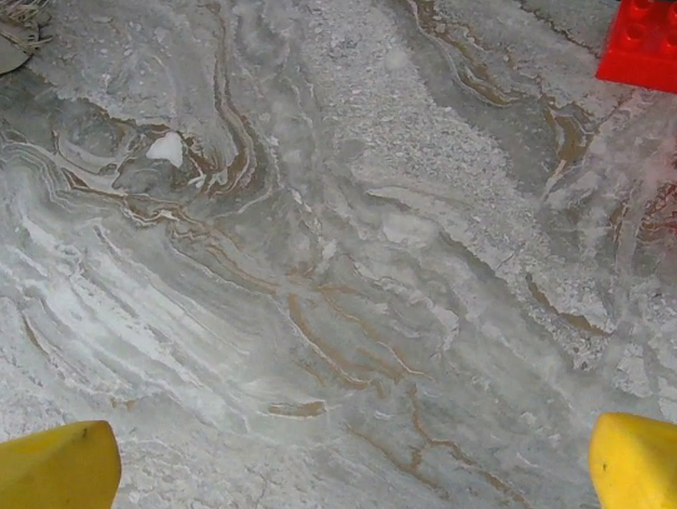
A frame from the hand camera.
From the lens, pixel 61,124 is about 27.2 centimeters away.
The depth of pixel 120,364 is 22.5 centimeters.
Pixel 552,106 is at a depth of 22.7 centimeters.
